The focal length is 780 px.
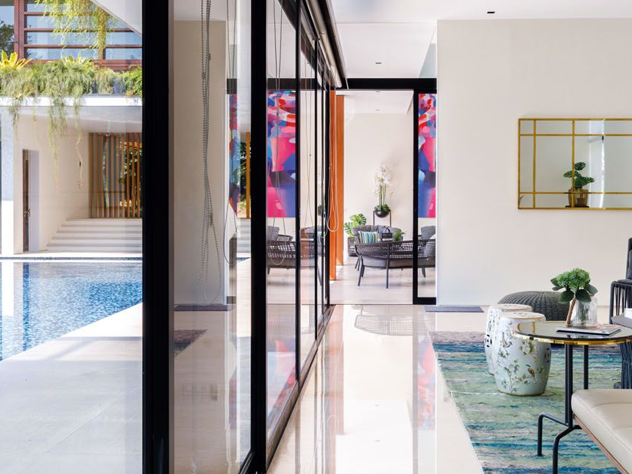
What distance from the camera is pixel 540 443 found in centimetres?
355

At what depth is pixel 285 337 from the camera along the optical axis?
4.46 m

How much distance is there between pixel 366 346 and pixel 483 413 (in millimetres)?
2306

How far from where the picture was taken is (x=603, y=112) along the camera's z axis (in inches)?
332

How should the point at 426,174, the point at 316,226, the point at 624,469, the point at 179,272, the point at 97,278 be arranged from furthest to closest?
the point at 426,174, the point at 316,226, the point at 624,469, the point at 179,272, the point at 97,278

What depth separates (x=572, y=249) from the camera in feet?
27.8

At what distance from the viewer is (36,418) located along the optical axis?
72.6 inches

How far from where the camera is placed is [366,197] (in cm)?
1549

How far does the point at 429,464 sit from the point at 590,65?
6.27 metres

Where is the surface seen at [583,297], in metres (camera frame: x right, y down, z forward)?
(1.32, 0.30, 3.80)

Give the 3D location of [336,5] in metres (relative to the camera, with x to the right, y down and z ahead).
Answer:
(0.21, -2.36, 7.88)

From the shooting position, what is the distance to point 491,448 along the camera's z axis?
370cm

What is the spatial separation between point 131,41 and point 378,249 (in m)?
9.88

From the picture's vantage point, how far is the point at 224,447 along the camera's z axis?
271 centimetres

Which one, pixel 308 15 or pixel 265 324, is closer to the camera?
pixel 265 324

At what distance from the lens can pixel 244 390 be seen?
3156mm

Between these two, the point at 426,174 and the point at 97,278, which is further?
the point at 426,174

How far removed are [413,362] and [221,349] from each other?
3.44 meters

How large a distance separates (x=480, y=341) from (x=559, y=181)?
107 inches

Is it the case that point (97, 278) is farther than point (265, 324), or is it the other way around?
point (265, 324)

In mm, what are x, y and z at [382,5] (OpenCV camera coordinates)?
(686, -2384, 7943)

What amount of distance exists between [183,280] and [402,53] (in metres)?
8.62

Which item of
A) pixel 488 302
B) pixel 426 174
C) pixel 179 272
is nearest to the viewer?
pixel 179 272
